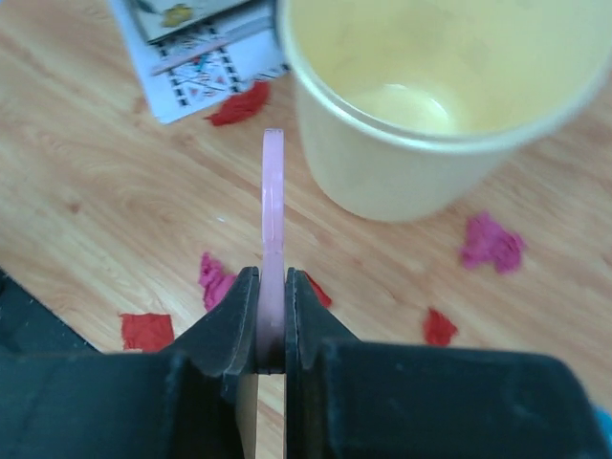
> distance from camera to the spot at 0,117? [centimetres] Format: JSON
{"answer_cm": 54.7}
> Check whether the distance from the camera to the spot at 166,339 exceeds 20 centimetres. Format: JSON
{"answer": true}
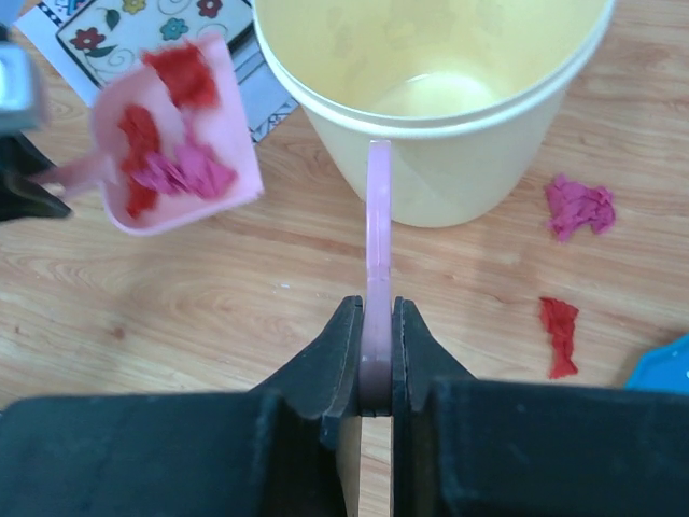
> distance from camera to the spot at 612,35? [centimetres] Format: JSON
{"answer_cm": 50.6}
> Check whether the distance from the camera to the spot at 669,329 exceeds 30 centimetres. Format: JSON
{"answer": true}
